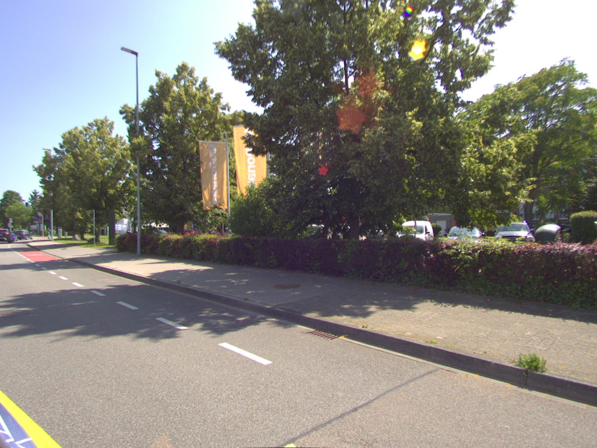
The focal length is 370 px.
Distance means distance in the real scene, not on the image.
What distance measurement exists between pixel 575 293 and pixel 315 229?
1042 centimetres

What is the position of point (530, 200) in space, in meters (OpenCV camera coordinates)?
(6.30, -0.63, 10.32)

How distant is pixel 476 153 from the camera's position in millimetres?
9561

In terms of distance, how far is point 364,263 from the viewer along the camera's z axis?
28.9 ft

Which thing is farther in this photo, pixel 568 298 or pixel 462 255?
pixel 462 255

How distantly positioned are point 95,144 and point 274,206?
80.0 ft

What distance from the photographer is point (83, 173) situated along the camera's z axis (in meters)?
31.8

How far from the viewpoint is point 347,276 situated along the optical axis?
9.20 meters

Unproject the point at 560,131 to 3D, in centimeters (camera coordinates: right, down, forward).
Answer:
(2175, -740, 3144)

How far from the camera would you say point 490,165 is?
29.2ft

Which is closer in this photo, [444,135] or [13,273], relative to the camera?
[444,135]

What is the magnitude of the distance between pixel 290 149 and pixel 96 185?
93.1 ft

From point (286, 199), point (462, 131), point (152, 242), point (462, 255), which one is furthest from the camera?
point (152, 242)

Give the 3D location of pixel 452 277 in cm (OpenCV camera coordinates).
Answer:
(302, 101, 738)

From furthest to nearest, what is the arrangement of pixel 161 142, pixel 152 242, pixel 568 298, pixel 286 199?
1. pixel 161 142
2. pixel 152 242
3. pixel 286 199
4. pixel 568 298

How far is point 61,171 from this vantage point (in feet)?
97.4

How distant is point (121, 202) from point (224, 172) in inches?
758

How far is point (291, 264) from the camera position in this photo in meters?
10.6

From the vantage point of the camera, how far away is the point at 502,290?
673 centimetres

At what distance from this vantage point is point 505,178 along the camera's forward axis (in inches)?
382

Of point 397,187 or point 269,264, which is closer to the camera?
point 397,187

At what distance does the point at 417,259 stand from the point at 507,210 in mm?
4447

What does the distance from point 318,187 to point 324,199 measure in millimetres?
504
